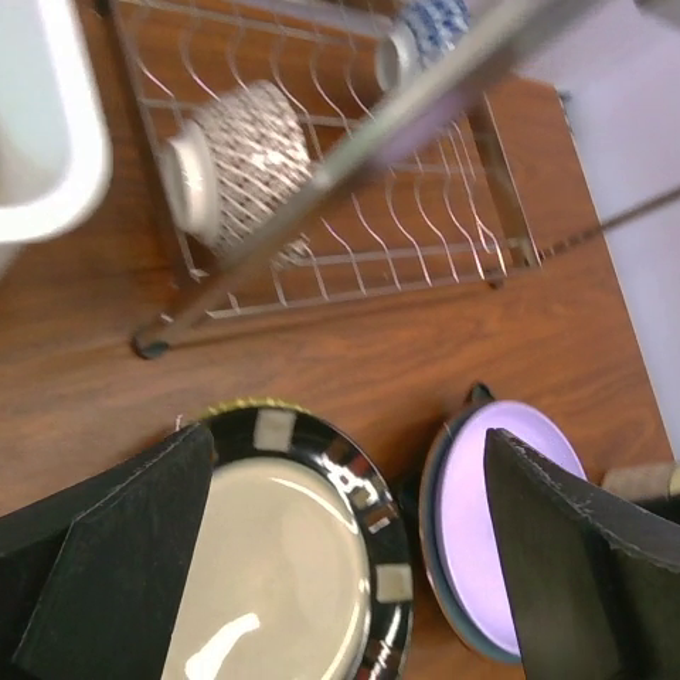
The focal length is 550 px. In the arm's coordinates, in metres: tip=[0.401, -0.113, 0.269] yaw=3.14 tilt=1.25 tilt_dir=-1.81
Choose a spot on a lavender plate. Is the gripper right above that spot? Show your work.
Lavender plate: at (463, 530)
Spot straight below the gripper: (124, 493)
Error right in the image ≈ 0.247 m
Error up in the image ≈ -0.021 m
Image right, in the arm's axes = (cos(yaw), sin(yaw)) = (cos(3.14), sin(3.14)) = (-1.000, 0.002)
Image up, in the arm's axes = (-sin(yaw), cos(yaw)) = (-0.002, -1.000)
Move = error right × image right + error up × image up = 0.247 × (-1.000, 0.002) + (-0.021) × (-0.002, -1.000) = (-0.247, 0.021) m
Target = tip + move = (0.401, -0.113) + (-0.247, 0.021) = (0.154, -0.092) m
Length of the move = √((-0.247)² + 0.021²) = 0.248 m
Lined up (within 0.02 m)? 0.248 ≥ 0.02, so no
